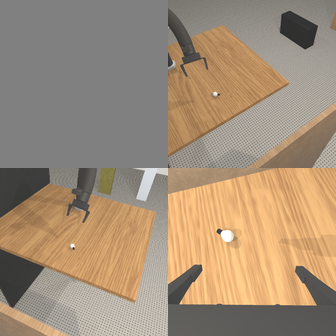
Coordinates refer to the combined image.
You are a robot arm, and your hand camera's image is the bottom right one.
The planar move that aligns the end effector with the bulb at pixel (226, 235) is 5.1cm left and 0.6cm up.
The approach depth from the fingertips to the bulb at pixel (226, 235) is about 13.4cm.
